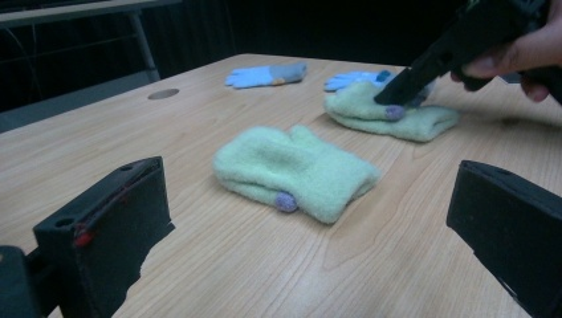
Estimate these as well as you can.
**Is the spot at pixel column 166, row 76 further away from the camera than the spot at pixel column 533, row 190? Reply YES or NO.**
YES.

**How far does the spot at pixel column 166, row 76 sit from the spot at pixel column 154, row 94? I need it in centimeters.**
Around 139.7 cm.

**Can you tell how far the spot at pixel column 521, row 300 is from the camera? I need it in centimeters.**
Around 6.6 cm.

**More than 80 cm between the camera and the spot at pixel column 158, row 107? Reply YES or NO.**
NO.

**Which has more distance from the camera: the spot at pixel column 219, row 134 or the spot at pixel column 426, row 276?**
The spot at pixel column 219, row 134.

